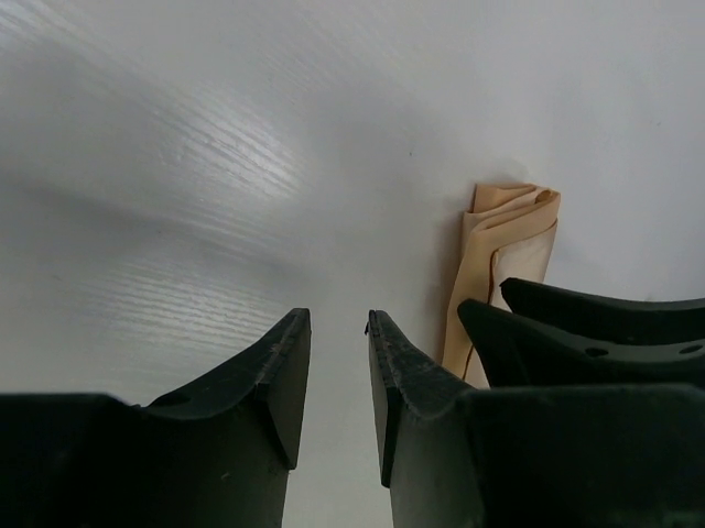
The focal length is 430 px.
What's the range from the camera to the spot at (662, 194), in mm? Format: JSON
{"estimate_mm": 452}

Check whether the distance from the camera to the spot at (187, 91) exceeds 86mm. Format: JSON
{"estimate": true}

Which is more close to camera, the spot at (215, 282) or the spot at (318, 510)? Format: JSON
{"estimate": "spot at (215, 282)"}

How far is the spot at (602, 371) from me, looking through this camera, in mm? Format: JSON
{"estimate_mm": 171}

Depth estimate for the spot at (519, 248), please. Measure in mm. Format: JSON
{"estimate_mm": 264}

